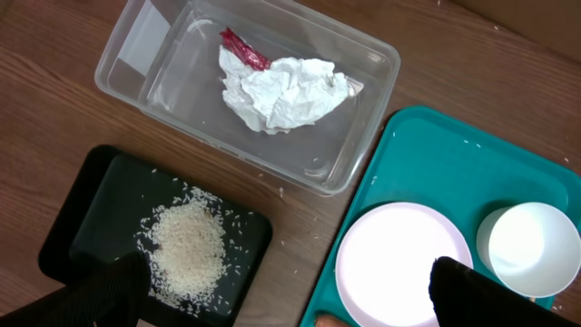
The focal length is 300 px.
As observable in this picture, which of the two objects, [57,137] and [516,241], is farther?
[57,137]

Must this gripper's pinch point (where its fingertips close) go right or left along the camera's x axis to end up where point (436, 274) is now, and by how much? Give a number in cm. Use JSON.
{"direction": "right", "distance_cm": 4.7}

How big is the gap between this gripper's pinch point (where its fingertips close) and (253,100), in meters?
0.32

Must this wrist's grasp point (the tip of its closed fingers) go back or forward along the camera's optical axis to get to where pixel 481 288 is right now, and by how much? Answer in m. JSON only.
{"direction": "back", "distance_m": 0.023}

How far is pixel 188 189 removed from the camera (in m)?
0.42

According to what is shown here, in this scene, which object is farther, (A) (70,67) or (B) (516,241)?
(A) (70,67)

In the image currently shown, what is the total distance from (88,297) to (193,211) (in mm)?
367

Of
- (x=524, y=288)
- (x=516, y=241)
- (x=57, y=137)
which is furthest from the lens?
(x=57, y=137)

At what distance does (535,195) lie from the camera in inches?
16.61

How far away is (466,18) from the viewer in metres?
0.45

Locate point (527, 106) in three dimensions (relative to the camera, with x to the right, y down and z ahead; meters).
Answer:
(0.353, -0.086, 0.436)

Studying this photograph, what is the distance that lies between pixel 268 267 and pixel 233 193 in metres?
0.12

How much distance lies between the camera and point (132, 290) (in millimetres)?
85

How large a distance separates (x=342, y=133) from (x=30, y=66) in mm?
481

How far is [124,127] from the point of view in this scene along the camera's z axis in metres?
0.43

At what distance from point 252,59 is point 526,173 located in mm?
423

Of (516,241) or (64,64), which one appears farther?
(64,64)

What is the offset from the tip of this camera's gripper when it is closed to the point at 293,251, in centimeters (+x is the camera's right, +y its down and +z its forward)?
(0.4, 9.0, 32.6)

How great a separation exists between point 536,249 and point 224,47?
508 millimetres

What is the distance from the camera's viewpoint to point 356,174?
0.43 metres

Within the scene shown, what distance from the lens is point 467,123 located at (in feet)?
1.43

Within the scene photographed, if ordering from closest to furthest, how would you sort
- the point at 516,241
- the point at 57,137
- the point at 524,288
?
the point at 524,288 → the point at 516,241 → the point at 57,137

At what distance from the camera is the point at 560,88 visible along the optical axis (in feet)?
1.44

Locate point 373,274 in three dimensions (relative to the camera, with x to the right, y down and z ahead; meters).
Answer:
(0.115, 0.155, 0.413)

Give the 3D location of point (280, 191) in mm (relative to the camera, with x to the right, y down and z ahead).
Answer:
(-17, 39, 427)

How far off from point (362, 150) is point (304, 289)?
219 millimetres

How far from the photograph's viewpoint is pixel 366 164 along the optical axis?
42.6 cm
